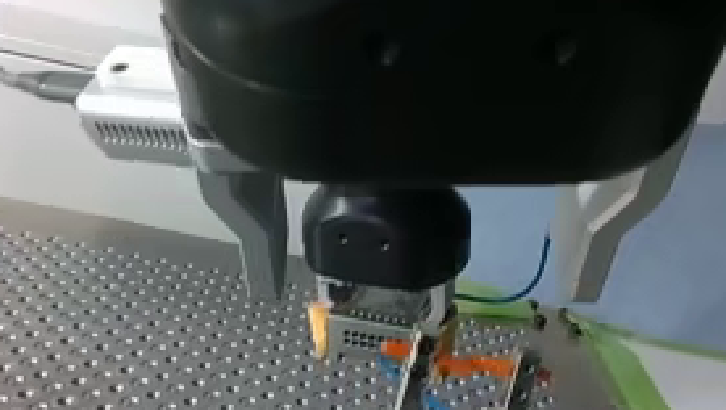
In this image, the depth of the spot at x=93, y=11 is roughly 128 cm.
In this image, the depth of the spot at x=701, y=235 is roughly 85 cm.
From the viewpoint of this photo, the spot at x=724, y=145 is 103 cm away.
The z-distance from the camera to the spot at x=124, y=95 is 25 cm.
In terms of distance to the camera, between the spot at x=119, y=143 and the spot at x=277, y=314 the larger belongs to the spot at x=277, y=314.
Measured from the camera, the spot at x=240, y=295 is 57 cm away.
